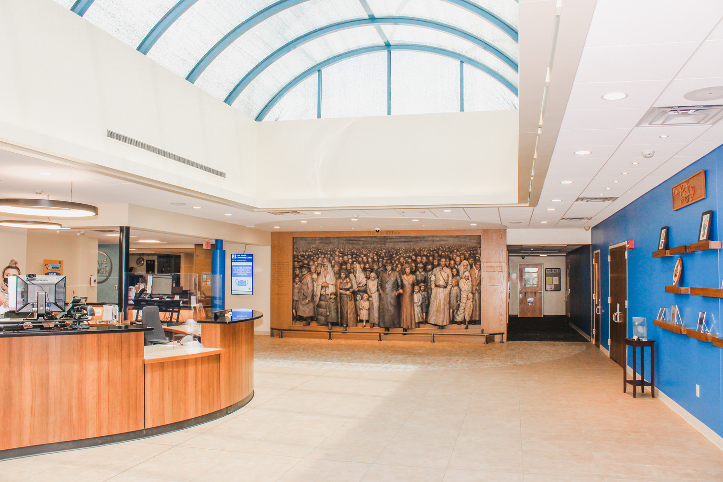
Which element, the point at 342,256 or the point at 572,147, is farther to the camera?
the point at 342,256

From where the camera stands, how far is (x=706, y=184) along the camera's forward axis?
16.4ft

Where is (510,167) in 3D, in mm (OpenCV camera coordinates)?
(2671, -1320, 8555)

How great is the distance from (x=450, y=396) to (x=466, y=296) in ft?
19.7

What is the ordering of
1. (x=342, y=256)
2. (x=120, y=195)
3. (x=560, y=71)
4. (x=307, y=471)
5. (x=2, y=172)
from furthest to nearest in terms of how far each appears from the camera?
(x=342, y=256), (x=120, y=195), (x=2, y=172), (x=307, y=471), (x=560, y=71)

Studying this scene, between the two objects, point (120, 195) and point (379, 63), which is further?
point (379, 63)

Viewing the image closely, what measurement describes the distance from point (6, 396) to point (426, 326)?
9773 mm

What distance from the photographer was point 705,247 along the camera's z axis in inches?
188

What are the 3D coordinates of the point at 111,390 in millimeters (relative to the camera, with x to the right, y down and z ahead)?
(-2543, 1520, 4844)

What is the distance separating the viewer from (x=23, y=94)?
16.5ft

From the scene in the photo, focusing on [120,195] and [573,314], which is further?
[573,314]

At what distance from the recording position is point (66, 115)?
5582mm

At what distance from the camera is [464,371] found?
866 cm

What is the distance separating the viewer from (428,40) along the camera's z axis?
10.0 m

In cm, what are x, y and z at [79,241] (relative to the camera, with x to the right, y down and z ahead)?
(-764, 1, 1290)

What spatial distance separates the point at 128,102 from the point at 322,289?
784 cm

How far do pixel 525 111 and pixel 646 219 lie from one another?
4737 millimetres

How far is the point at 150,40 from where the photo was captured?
7273 millimetres

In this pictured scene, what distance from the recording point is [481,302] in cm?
1259

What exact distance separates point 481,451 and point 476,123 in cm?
595

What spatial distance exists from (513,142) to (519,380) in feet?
13.6

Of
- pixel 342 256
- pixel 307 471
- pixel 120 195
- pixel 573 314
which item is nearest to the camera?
pixel 307 471

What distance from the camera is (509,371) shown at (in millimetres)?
8641
